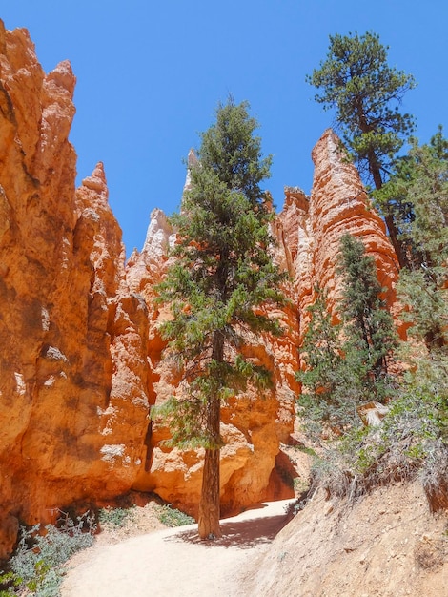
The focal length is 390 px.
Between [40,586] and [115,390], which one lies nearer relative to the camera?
[40,586]

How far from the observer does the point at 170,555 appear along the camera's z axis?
350 inches

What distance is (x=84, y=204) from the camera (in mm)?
21125

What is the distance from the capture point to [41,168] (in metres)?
13.8

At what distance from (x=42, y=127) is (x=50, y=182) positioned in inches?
89.4

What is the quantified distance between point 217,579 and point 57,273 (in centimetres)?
1021

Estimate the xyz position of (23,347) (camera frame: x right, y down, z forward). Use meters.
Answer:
(-5.74, 1.40, 11.27)

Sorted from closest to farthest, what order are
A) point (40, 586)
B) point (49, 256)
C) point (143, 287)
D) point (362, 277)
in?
1. point (40, 586)
2. point (49, 256)
3. point (362, 277)
4. point (143, 287)

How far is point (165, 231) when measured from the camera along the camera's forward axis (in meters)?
36.0

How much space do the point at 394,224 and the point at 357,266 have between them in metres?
4.93

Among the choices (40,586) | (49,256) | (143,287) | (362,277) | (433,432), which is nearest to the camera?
(433,432)

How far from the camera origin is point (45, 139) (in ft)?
46.7

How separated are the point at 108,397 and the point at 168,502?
4475mm

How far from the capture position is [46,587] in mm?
7902

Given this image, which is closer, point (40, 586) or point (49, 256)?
point (40, 586)

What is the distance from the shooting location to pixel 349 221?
97.9 ft

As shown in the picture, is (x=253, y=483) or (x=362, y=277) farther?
(x=362, y=277)

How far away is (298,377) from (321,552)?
11.8 metres

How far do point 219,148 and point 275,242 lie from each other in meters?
4.13

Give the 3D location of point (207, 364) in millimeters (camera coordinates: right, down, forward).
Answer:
(-468, 1860, 11055)

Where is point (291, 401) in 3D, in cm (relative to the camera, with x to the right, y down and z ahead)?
(410, 625, 2403)

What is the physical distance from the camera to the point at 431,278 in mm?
10586

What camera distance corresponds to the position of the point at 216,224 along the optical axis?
12844mm
